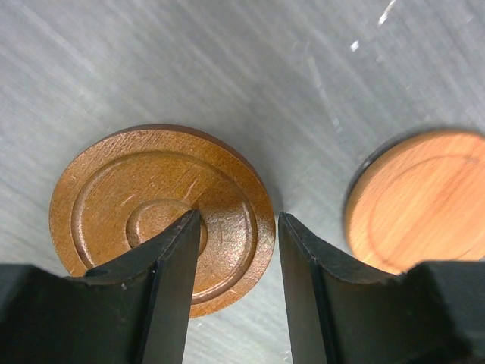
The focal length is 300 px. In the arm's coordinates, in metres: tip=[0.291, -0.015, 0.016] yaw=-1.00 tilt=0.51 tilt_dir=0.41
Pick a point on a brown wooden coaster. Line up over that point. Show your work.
Brown wooden coaster: at (132, 183)
Going straight down, the gripper lands at: (237, 216)
Gap right in the picture ≈ -0.048 m
Gap up in the picture ≈ 0.019 m
Picture right, in the arm's axes = (cos(yaw), sin(yaw)) = (cos(-1.00), sin(-1.00)) = (0.540, -0.841)
Picture up, in the arm's axes = (-sin(yaw), cos(yaw)) = (0.841, 0.540)
Move = gap right * picture right + gap up * picture up = -0.048 * (0.540, -0.841) + 0.019 * (0.841, 0.540) = (-0.010, 0.051) m
Target = tip + move = (0.291, -0.015) + (-0.010, 0.051) = (0.281, 0.036) m
Length of the move = sqrt((-0.010)^2 + 0.051^2) = 0.052 m
Lined up already (within 0.02 m)? 0.052 >= 0.02, so no
